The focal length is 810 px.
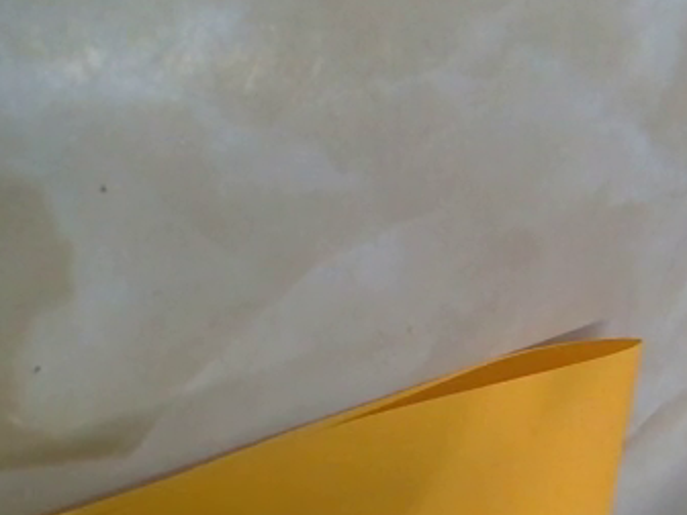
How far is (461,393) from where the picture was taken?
91 millimetres

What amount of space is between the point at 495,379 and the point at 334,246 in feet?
0.097

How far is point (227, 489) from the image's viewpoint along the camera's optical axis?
75 mm

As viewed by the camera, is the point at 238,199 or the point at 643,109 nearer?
the point at 238,199

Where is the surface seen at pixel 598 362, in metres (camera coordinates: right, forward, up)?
(0.034, 0.104, -0.014)

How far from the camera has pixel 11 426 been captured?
2.46 inches

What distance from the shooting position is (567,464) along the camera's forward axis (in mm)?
107

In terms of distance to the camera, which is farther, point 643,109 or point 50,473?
point 643,109

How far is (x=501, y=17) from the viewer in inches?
3.27

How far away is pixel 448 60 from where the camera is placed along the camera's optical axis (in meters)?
0.080

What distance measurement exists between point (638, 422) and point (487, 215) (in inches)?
2.12

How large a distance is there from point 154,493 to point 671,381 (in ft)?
0.290

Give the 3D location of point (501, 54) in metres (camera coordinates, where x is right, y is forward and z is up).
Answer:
(0.016, 0.084, 0.021)

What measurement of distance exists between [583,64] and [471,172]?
20 mm

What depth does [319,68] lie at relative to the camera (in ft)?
0.236

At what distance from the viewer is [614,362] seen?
0.107 m

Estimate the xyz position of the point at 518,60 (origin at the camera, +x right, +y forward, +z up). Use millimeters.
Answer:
(18, 86, 20)

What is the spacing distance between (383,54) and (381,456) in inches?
1.63

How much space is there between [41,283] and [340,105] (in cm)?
3.0

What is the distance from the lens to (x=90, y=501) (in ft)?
0.223

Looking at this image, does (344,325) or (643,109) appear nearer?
(344,325)
